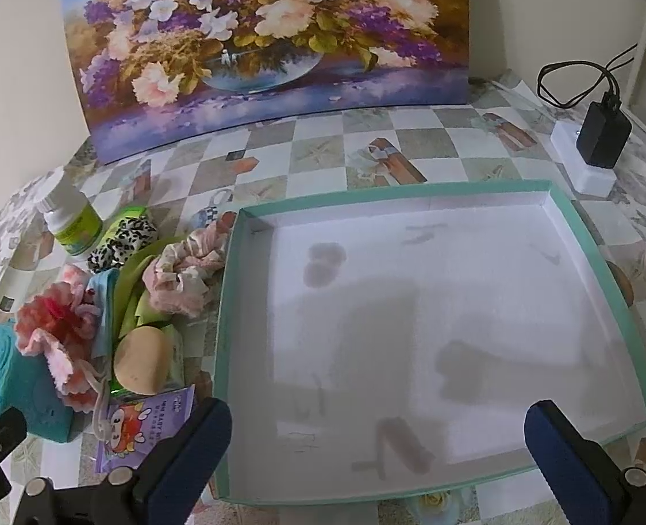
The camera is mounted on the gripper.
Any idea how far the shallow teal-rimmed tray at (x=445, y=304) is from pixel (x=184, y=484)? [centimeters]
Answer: 21.8 cm
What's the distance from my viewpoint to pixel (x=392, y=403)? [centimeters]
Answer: Estimated at 20.9 cm.
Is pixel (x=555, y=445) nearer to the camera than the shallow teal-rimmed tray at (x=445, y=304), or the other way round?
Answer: Pixel (x=555, y=445).
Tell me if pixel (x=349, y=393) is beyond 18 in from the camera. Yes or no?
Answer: no
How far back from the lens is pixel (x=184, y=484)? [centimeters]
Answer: Close to 7.3 cm.
